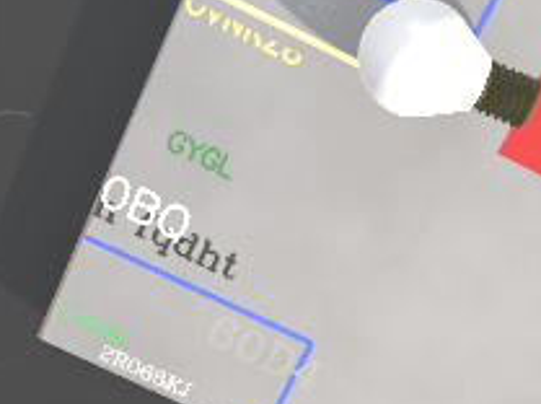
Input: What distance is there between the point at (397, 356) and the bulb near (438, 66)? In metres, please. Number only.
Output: 0.093
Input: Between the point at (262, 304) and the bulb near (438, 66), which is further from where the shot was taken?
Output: point at (262, 304)
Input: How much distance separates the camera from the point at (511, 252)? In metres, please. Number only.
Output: 0.250
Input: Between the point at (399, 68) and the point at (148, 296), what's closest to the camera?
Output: point at (399, 68)
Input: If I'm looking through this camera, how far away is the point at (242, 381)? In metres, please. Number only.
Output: 0.268
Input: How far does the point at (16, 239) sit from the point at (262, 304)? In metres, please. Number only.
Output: 0.080
